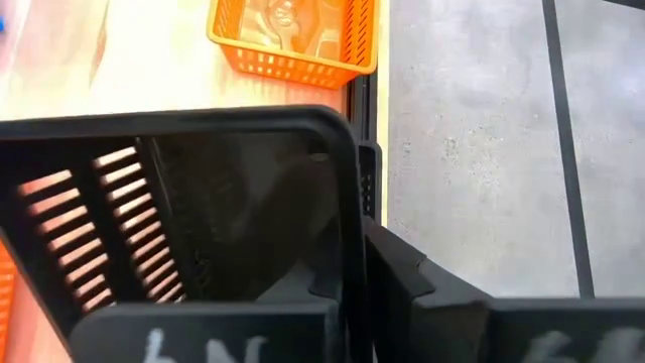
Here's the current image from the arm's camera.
In the tool frame, the basket at (298, 40) is offset from the fingertips by 3 centimetres to the left, 7 centimetres up and 21 centimetres forward.
